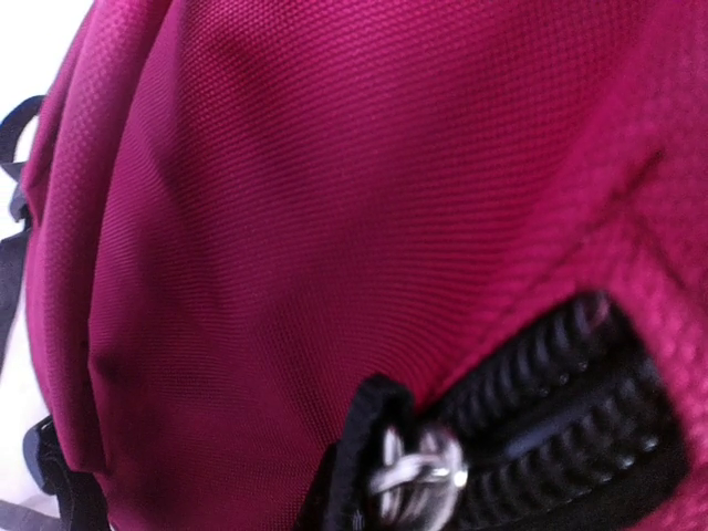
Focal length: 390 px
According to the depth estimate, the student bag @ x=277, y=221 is 3.5 inches from the camera.
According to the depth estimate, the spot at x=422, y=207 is 3.2 inches from the camera.
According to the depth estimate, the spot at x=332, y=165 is 3.2 inches from the camera.
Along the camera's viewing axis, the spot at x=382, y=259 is 3.5 inches out.
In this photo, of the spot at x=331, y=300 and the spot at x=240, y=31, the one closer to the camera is the spot at x=240, y=31.
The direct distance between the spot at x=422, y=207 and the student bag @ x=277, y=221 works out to 1.3 inches.
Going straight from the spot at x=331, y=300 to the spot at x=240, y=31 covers 2.7 inches.
